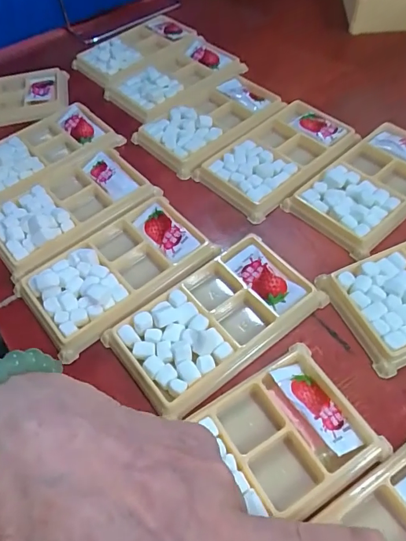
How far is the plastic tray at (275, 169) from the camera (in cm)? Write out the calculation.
Edge pixels: (223, 199), (326, 113)
Actual span ~ 11.8 cm
Span in the image = sqrt((326 - 223)**2 + (199 - 113)**2) = 134 px
Focal length ~ 430 px
Depth = focal length * actual span / span in the image = 430 * 11.8 / 134 = 37.9 cm
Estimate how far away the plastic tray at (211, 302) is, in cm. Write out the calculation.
Edge pixels: (135, 381), (286, 262)
Actual span ~ 13.0 cm
Span in the image = sqrt((286 - 135)**2 + (381 - 262)**2) = 192 px
Depth = focal length * actual span / span in the image = 430 * 13.0 / 192 = 29.1 cm
